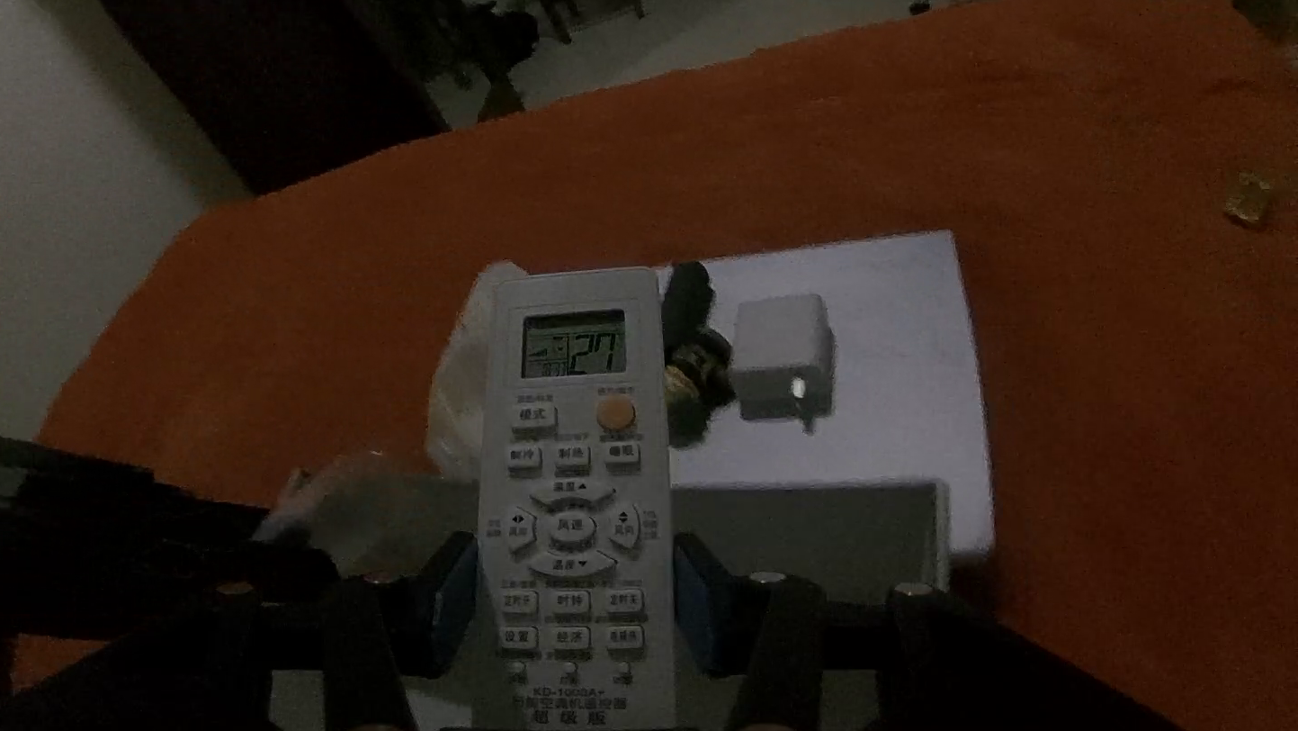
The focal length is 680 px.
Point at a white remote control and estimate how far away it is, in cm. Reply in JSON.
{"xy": [576, 531], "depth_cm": 12.3}
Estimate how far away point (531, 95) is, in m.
2.183
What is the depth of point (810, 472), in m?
0.350
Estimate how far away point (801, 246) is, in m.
0.507
